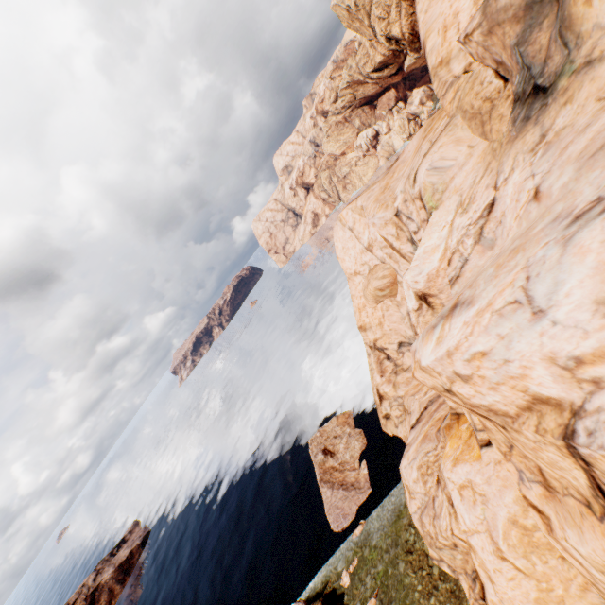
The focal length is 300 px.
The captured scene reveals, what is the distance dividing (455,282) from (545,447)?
7785mm

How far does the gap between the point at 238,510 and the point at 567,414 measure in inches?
2291

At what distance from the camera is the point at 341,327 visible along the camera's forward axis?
203 ft

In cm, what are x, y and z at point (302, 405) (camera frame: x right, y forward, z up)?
(9, 5538, -1878)

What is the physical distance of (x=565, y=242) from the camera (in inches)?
237

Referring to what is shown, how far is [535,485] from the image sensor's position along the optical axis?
350 inches

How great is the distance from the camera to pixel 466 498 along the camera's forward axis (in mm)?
15586

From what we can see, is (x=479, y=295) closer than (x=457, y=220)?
Yes

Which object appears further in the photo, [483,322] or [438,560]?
[438,560]

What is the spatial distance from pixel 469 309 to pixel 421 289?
7495mm

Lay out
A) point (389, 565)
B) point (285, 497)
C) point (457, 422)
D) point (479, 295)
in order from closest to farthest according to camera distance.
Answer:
point (479, 295), point (457, 422), point (389, 565), point (285, 497)

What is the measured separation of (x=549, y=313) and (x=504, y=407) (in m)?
2.98

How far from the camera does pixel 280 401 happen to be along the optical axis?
211ft

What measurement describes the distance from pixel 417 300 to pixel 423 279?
3.64 feet

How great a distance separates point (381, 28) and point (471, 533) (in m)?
101

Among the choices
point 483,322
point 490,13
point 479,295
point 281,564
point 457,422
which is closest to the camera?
point 483,322

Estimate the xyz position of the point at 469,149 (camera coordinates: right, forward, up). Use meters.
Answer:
(8.70, 15.78, 7.96)

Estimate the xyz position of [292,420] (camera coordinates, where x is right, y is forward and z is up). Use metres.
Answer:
(-1.81, 55.06, -21.42)

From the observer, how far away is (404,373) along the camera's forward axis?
34156mm

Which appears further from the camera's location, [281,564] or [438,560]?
[281,564]

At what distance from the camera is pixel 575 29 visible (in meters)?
9.48

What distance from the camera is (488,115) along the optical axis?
14.1m

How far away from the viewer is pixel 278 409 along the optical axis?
62438 mm
